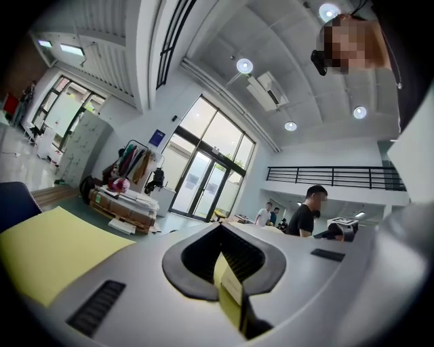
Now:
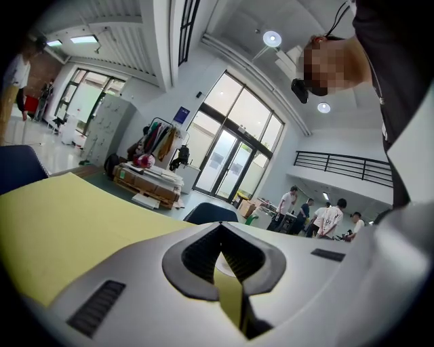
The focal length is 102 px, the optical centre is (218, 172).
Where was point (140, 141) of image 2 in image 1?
[115, 163]
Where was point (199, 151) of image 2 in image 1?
[174, 173]
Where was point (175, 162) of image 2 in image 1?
[150, 185]
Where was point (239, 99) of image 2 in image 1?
[212, 122]
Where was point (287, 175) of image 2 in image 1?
[261, 190]
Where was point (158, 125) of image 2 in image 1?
[133, 147]
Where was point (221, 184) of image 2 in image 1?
[198, 204]
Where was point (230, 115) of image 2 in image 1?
[204, 137]
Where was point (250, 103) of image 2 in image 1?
[223, 125]
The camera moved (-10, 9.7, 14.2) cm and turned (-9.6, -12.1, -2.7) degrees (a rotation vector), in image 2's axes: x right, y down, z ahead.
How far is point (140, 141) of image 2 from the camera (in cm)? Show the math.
In image 1: (115, 163)
Lens distortion: too large to triangulate
Estimated depth ≈ 203.9 cm
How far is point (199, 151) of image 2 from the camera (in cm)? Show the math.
In image 1: (174, 173)
Lens distortion: small
With the camera's turn undone = (174, 173) rotated by (9.6, 12.1, 2.7) degrees = (198, 155)
Parallax in y = 155 − 151 = 4 px, too small to triangulate
Estimated depth ≈ 330.8 cm
